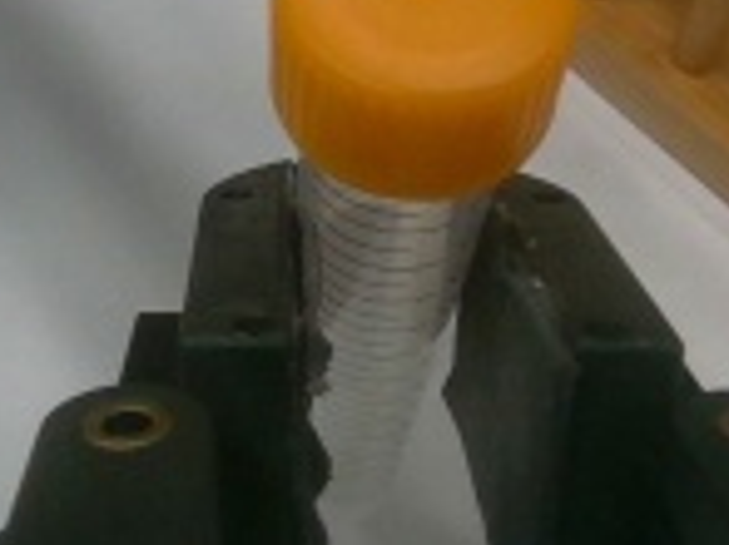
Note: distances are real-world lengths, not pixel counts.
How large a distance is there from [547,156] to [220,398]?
0.598 feet

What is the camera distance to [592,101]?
255 mm

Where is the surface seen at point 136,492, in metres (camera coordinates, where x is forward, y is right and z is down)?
(0.063, -0.013, 0.013)

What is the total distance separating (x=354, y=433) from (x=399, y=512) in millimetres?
94

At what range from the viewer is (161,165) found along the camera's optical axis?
240 millimetres

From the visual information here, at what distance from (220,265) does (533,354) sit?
2.5 cm

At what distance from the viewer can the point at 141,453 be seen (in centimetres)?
6.7

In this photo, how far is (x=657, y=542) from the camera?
8.0 centimetres

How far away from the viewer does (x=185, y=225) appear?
0.760 ft

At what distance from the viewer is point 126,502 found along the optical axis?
0.204 feet

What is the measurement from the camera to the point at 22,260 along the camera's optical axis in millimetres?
226

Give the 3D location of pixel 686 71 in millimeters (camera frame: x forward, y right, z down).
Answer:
(240, 70, -44)

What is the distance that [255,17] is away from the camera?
10.36 inches

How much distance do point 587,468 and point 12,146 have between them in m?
0.193

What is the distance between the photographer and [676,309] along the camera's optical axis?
22.9cm

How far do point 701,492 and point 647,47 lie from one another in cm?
19.1

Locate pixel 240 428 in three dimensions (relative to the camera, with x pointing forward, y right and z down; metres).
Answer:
(0.075, -0.009, 0.011)

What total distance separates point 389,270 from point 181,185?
163 mm
